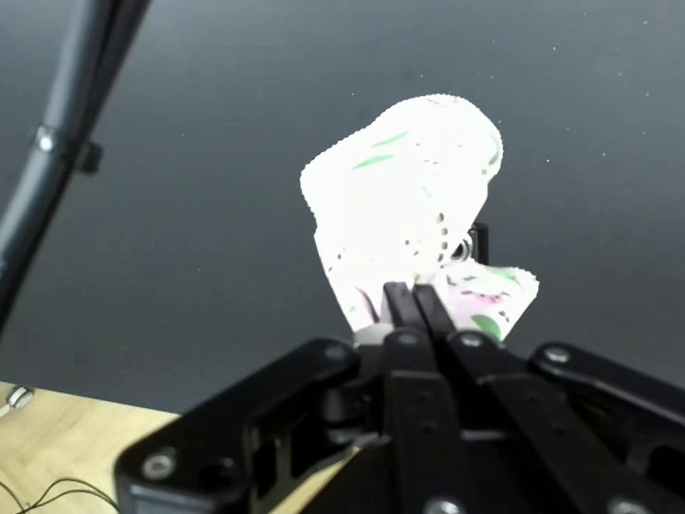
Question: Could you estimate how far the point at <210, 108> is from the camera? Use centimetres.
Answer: Roughly 52.8 centimetres.

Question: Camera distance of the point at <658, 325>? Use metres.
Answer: The depth is 0.513 metres.

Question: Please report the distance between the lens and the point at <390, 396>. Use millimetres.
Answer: It's about 99 millimetres away.

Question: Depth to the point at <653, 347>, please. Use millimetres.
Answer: Estimated at 519 millimetres.

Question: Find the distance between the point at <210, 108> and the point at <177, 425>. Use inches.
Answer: It comes to 19.0 inches.

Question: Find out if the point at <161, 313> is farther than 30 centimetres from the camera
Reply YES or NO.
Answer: YES.

